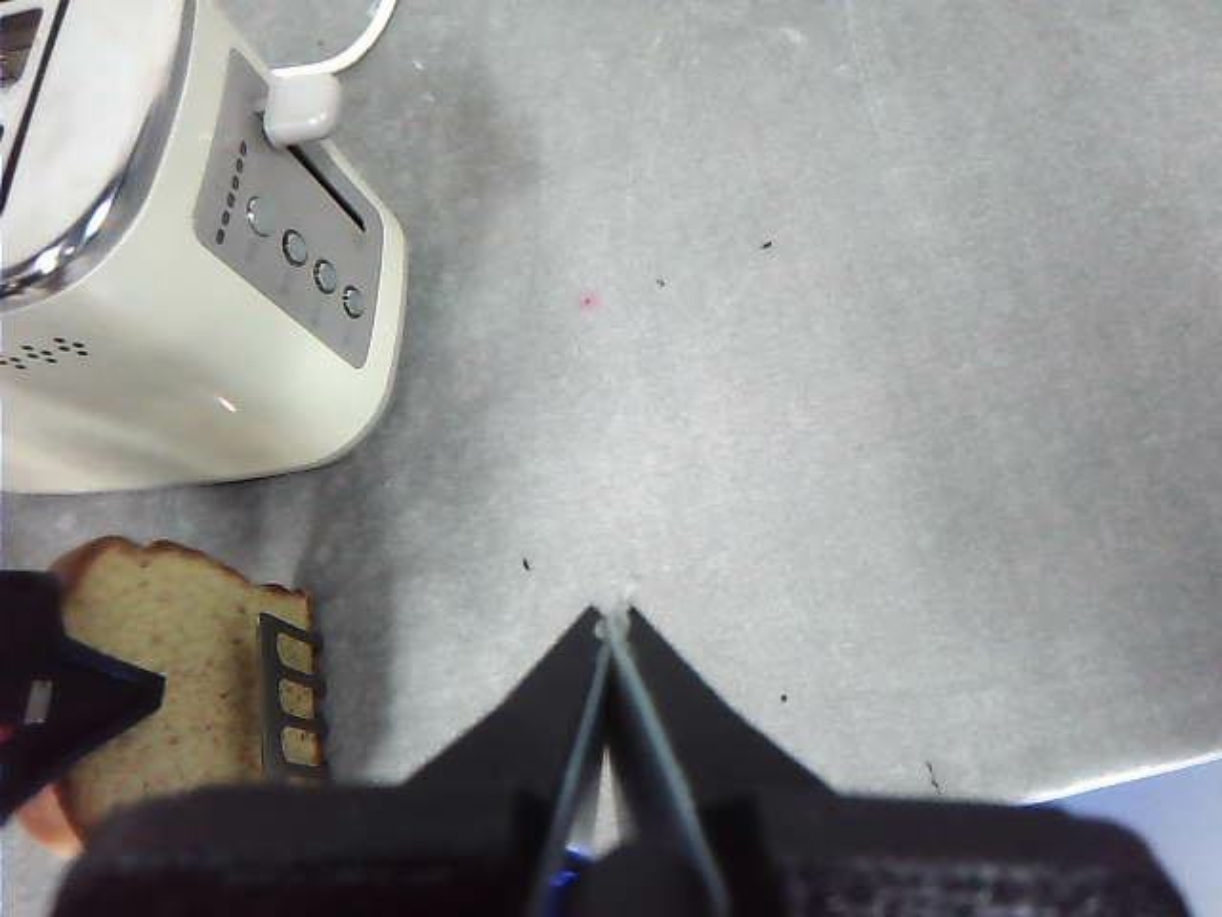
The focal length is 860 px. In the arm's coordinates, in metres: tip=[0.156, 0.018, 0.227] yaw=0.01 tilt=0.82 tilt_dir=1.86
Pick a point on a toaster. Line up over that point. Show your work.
Toaster: at (134, 363)
Where the gripper would land: (780, 745)
Error right in the picture ≈ -0.200 m
Error up in the picture ≈ 0.119 m
Picture right, in the arm's axes = (cos(yaw), sin(yaw)) = (cos(0.01), sin(0.01)) = (1.000, 0.010)
Picture up, in the arm's axes = (-sin(yaw), cos(yaw)) = (-0.010, 1.000)
Move = error right × picture right + error up × picture up = -0.200 × (1.000, 0.010) + 0.119 × (-0.010, 1.000) = (-0.201, 0.117) m
Target = tip + move = (0.156, 0.018) + (-0.201, 0.117) = (-0.045, 0.135) m
Distance to move = √((-0.201)² + 0.117²) = 0.233 m
Already lined up (within 0.02 m)? 0.233 ≥ 0.02, so no
